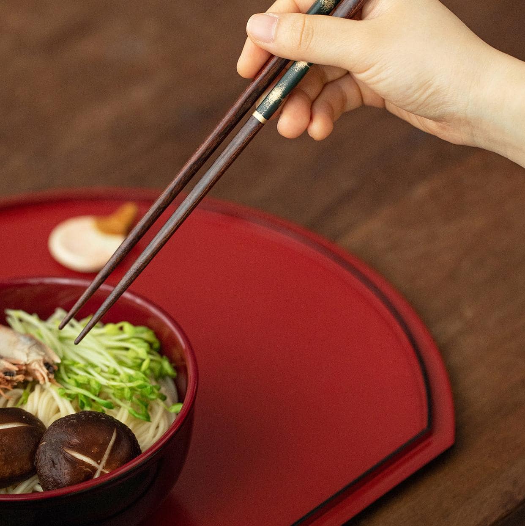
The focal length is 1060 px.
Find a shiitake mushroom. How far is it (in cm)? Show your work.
Location: (83, 448)
Opposite edges: (36, 465), (132, 432)
Size in pixels = sqrt((132 - 36)**2 + (465 - 432)**2) = 102 px
Actual size ~ 4.7 cm
Depth = focal length * actual size / size in pixels = 1060 * 4.7 / 102 = 48.8 cm
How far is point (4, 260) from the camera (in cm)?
67.4
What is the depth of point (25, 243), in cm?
69.0
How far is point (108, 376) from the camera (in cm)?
55.7
